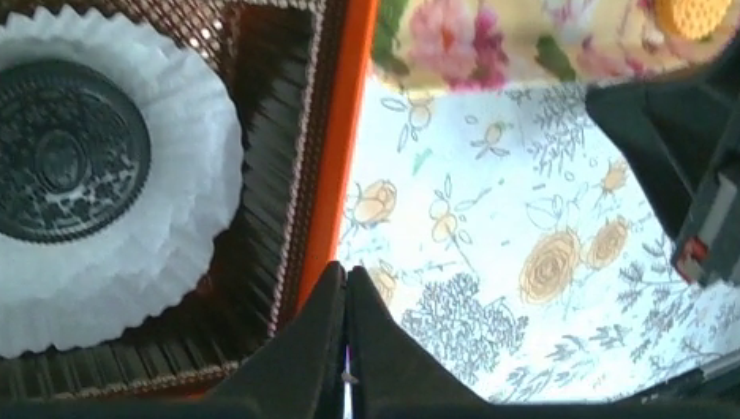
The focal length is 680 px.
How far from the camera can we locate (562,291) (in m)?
0.338

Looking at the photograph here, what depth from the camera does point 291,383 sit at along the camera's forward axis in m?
0.084

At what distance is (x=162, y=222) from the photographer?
0.189 metres

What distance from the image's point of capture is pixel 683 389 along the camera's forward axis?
459 mm

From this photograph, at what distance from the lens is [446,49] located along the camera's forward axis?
0.234 metres

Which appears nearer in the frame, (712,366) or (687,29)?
(687,29)

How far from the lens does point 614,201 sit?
1.095ft

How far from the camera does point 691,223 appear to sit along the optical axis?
22.0 centimetres

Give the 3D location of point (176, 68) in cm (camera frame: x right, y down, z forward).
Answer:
(-5.0, -3.6, 17.2)

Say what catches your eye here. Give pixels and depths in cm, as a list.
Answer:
- black cookie (49, 152): 16.0 cm

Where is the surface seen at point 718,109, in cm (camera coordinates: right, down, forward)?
(11.4, -3.3, 22.2)

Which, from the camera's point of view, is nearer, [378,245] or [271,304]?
[271,304]

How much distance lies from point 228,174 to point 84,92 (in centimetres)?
4.5

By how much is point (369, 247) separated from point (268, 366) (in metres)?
0.166

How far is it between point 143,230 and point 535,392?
24.6cm

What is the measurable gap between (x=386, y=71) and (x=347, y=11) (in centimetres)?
6.1

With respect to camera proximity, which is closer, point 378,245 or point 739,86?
point 739,86

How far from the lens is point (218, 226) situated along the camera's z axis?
19.2cm
